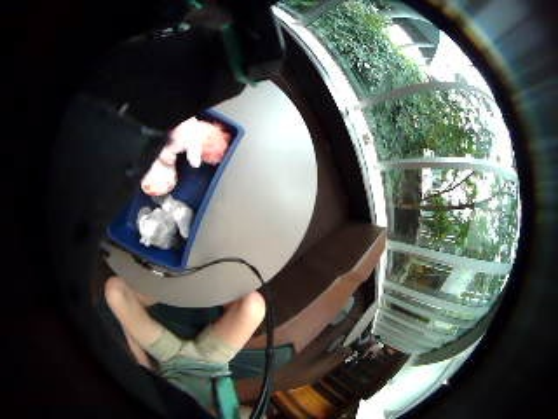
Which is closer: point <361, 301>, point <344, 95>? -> Looks like point <344, 95>.
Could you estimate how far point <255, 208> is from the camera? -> 41.8 cm, roughly.
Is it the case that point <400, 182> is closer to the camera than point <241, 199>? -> No.
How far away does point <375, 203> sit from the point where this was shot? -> 115.2 cm, roughly.
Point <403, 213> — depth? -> Depth: 119.2 cm.
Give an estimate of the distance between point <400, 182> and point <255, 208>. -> I'd say 149.5 cm.
